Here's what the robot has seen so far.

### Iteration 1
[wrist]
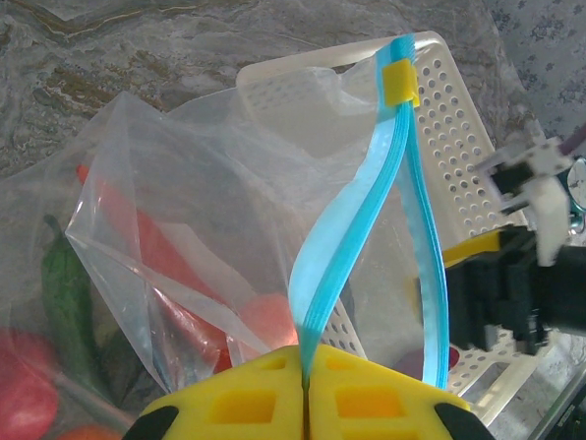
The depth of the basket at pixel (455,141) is 43.0 centimeters.
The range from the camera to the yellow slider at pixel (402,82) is 10.8 centimeters.

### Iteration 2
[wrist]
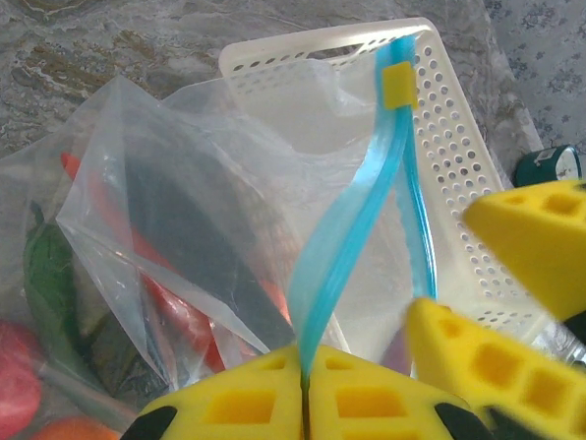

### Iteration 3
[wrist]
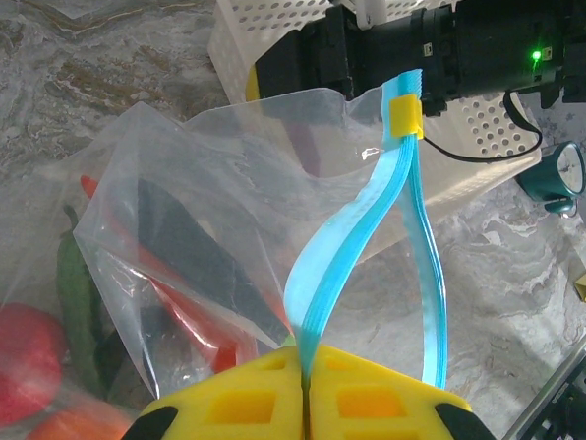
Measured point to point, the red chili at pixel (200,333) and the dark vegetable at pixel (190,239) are 7.3 centimeters apart.
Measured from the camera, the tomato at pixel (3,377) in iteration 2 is 21.7 centimeters away.
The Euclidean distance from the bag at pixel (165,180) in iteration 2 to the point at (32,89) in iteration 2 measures 11.3 centimeters.
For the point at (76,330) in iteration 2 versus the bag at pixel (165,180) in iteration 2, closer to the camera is the point at (76,330) in iteration 2.
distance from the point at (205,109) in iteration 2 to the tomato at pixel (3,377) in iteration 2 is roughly 23.7 centimeters
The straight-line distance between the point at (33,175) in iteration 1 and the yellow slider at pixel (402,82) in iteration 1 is 27.5 centimeters.
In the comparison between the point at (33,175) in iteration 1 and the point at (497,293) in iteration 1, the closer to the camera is the point at (497,293) in iteration 1.
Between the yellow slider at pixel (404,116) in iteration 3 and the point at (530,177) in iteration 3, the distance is 53.8 centimeters.
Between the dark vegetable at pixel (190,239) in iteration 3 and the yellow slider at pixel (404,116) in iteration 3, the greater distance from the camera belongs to the dark vegetable.
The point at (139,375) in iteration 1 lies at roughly 27.7 centimeters from the camera.
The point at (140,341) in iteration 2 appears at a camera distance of 26.0 centimeters.
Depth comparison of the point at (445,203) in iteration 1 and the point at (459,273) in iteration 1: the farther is the point at (445,203) in iteration 1.
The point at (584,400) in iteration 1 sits 50.7 centimeters from the camera.
